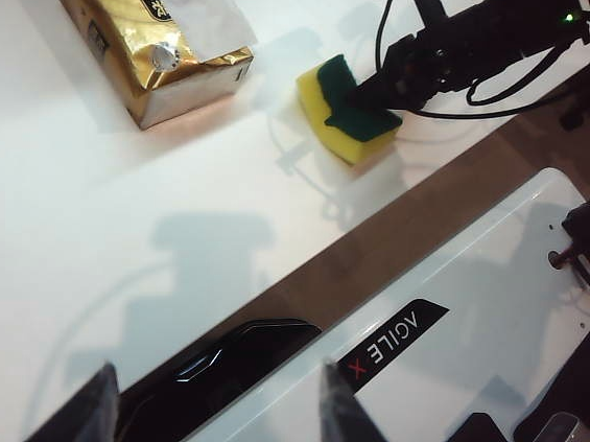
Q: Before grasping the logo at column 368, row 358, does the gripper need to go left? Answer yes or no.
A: no
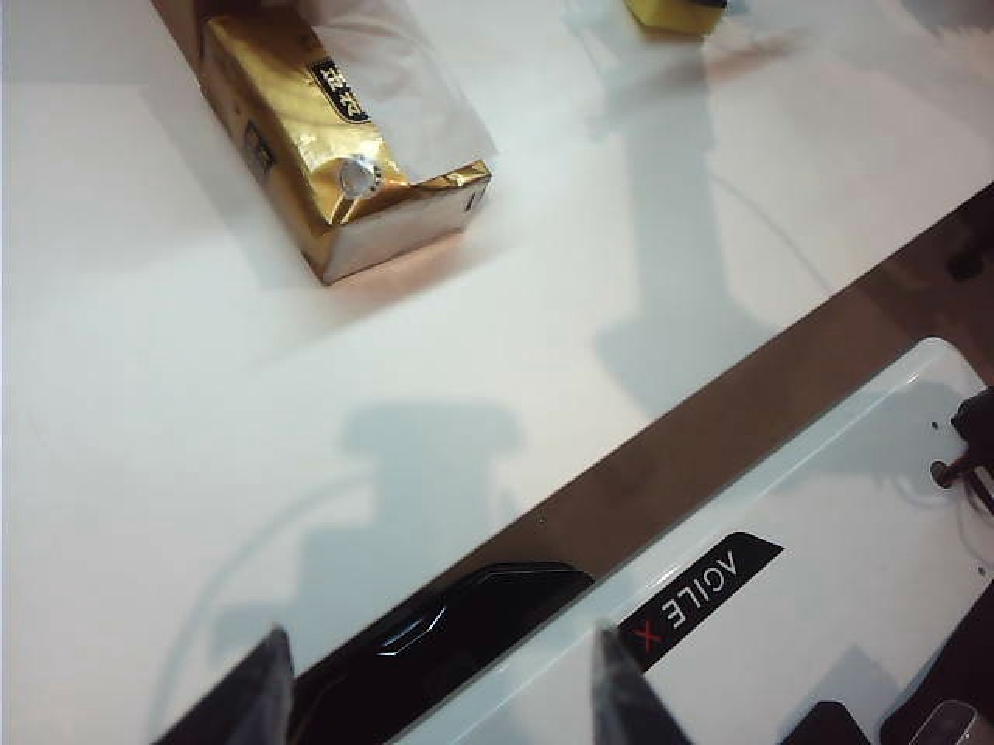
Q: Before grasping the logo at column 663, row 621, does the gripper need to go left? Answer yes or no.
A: no
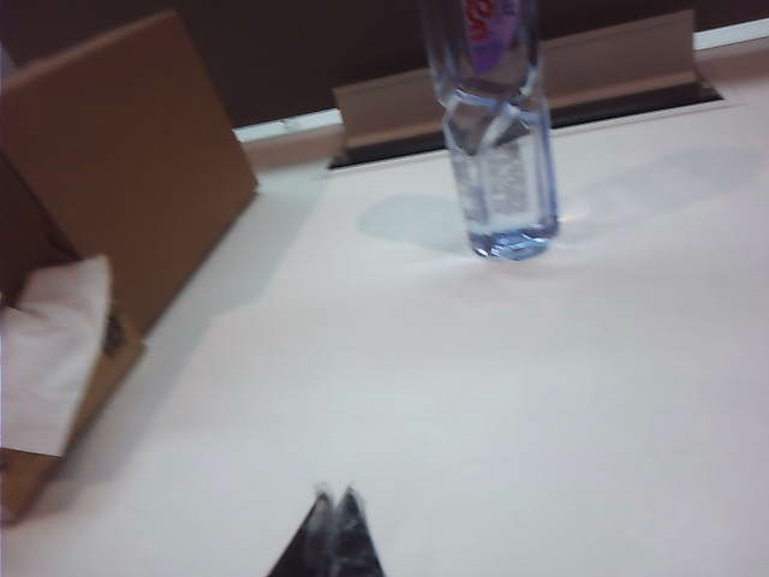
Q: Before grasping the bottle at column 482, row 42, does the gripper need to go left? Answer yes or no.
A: no
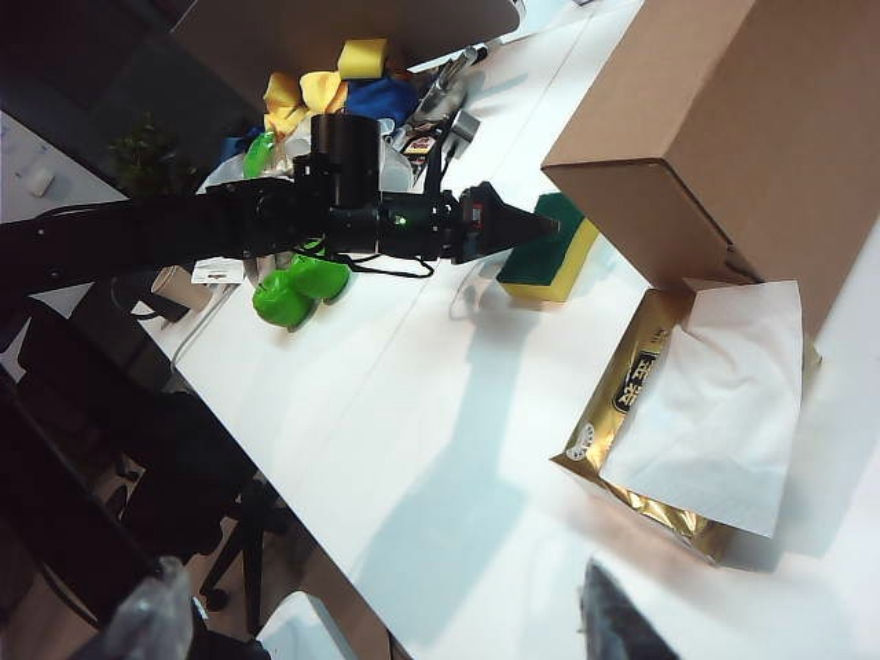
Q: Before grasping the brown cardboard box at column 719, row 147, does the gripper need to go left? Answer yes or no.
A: no
